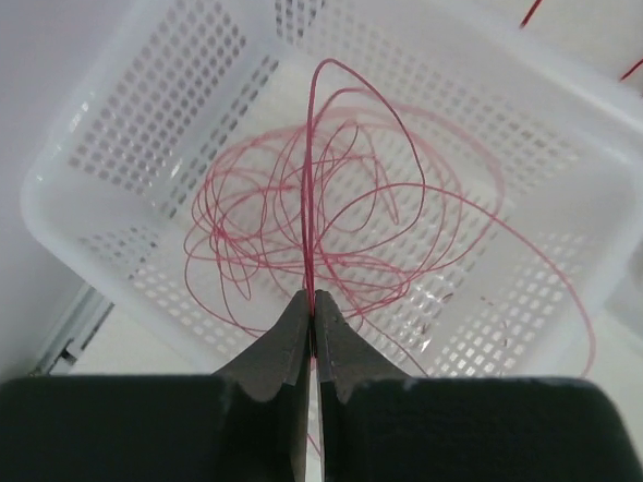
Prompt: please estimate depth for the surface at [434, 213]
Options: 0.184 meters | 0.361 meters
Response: 0.361 meters

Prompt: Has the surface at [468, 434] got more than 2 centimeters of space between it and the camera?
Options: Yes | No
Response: Yes

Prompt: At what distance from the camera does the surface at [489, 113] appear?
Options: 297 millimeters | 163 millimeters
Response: 297 millimeters

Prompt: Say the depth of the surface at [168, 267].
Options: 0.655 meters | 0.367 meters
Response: 0.367 meters

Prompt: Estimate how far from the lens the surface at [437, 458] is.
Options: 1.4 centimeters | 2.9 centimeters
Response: 2.9 centimeters

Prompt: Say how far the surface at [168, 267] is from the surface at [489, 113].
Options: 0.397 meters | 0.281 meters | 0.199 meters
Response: 0.281 meters

